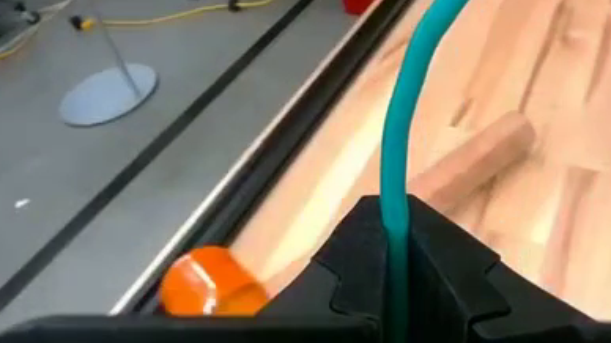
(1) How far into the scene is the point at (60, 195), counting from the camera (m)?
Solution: Somewhere near 1.70 meters.
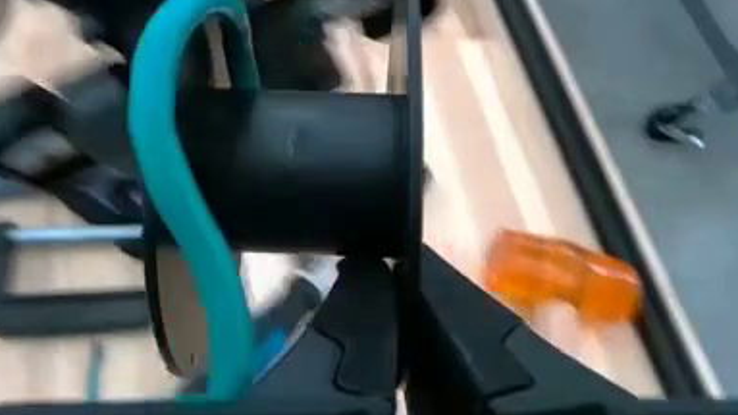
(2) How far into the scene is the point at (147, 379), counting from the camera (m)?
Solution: Somewhere near 0.41 meters.
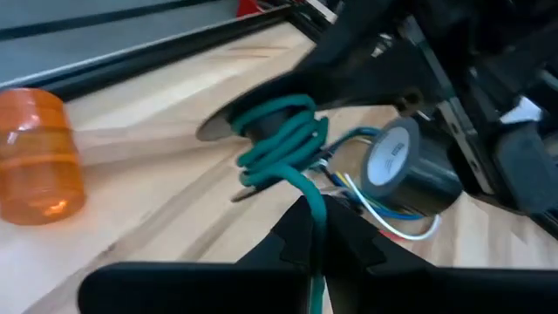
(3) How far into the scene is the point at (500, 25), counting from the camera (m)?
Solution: Somewhere near 0.11 meters.
